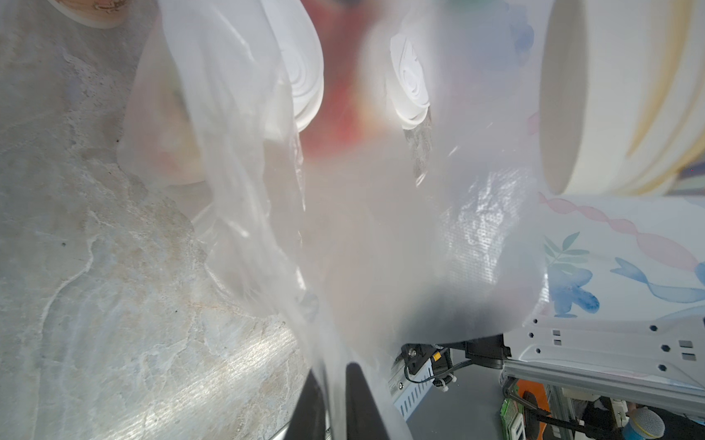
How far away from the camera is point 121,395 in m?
0.21

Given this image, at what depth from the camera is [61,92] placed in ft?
0.68

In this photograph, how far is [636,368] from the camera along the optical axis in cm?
31.7

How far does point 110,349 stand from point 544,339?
47.3 centimetres

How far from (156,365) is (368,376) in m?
0.26

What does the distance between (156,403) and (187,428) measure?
3.6 centimetres

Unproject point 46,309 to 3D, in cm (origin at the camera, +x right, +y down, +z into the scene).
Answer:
(-21.9, 6.0, 18.8)

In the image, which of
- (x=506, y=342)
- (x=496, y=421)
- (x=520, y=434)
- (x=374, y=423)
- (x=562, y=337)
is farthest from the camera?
(x=520, y=434)

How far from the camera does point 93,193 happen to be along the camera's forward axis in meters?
0.21

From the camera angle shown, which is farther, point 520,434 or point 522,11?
point 520,434

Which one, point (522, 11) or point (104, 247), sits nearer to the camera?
point (104, 247)

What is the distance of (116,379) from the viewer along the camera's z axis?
21.0cm

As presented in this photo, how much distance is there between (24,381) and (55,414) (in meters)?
0.03

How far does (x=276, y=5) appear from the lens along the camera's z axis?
0.14 metres

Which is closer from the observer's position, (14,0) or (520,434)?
(14,0)

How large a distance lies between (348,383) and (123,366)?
232 millimetres

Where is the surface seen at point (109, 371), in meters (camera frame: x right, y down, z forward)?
(-0.189, 0.110, 0.208)

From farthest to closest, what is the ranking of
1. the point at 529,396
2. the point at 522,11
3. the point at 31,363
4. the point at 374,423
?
the point at 529,396 → the point at 522,11 → the point at 31,363 → the point at 374,423

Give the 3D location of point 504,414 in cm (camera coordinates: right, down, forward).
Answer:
(36.0, 43.5, 68.6)

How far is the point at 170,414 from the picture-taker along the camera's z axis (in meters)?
0.23

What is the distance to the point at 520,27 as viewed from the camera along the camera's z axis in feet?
1.99

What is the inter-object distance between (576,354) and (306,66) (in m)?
0.43

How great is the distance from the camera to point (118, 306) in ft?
0.71
